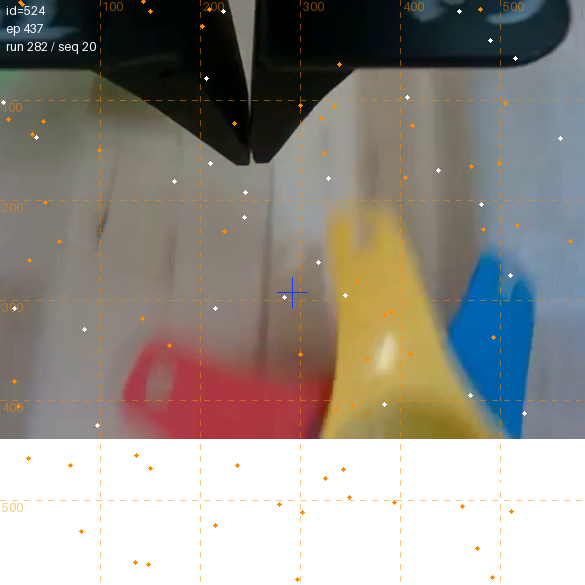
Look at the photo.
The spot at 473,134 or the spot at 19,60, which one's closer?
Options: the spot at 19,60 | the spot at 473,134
the spot at 19,60
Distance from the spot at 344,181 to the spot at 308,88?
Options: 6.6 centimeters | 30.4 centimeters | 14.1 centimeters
14.1 centimeters
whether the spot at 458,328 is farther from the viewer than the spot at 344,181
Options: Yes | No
No
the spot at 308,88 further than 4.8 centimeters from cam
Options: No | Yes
Yes
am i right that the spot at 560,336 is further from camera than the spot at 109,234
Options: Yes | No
Yes
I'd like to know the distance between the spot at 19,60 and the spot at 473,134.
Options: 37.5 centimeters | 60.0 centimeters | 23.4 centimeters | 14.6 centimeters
23.4 centimeters
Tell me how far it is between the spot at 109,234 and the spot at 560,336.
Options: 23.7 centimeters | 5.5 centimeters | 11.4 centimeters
23.7 centimeters
